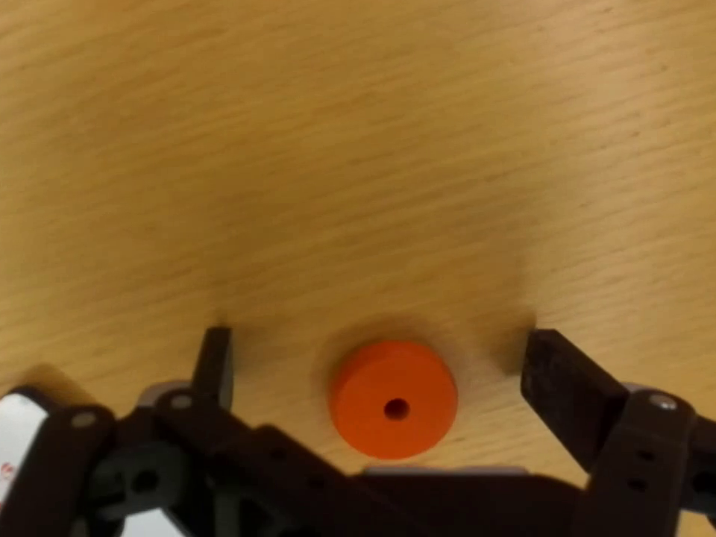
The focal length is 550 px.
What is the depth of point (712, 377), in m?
0.168
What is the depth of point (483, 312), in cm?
16.1
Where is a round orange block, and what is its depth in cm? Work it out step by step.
Position in the image: (392, 403)
Edges: (330, 400), (457, 400)
Span in pixels = 457 - 330 = 127 px
Real span: about 3.7 cm
Distance from the camera = focal length * real span / span in pixels = 550 * 3.7 / 127 = 16.0 cm
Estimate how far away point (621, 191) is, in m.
0.150
